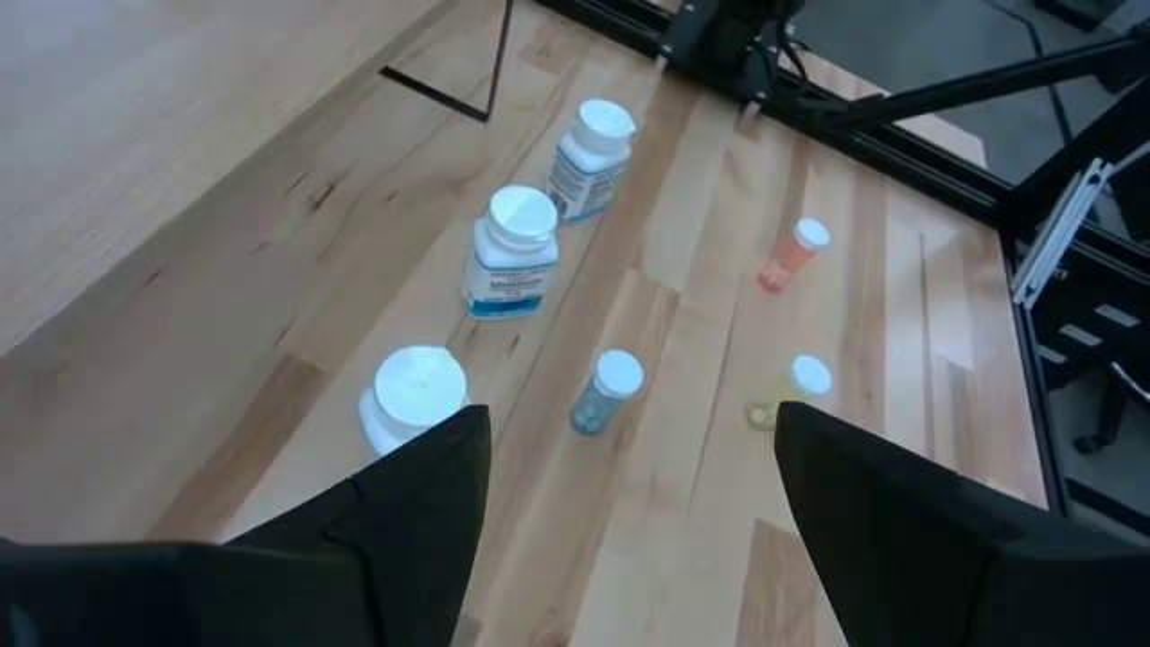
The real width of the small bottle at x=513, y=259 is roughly 0.050 m.
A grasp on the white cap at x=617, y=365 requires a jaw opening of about 0.026 m.
